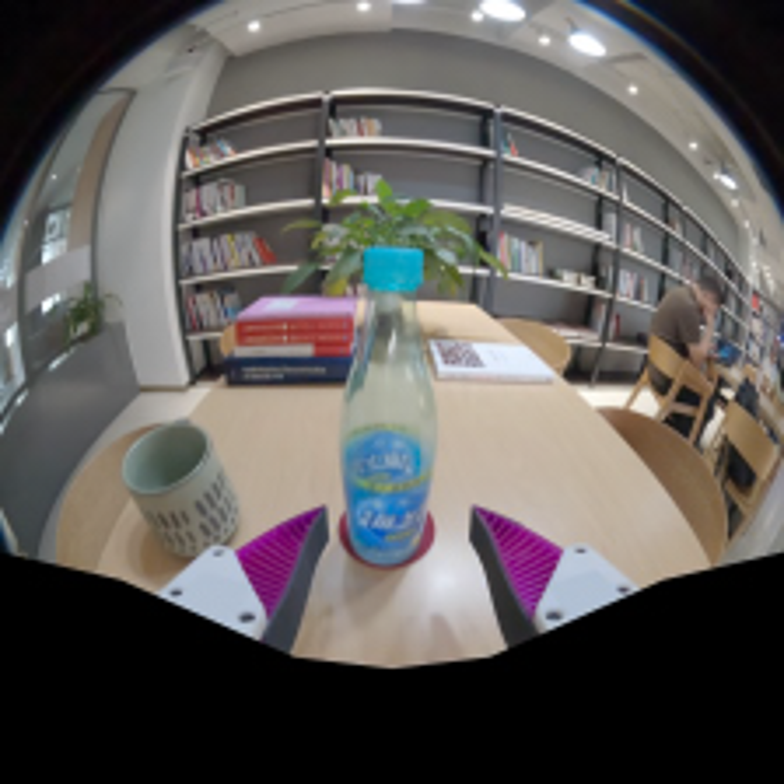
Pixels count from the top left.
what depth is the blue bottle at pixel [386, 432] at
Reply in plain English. 163 millimetres, roughly.
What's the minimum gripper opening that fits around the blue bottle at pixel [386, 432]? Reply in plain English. Around 49 millimetres, I'd say.
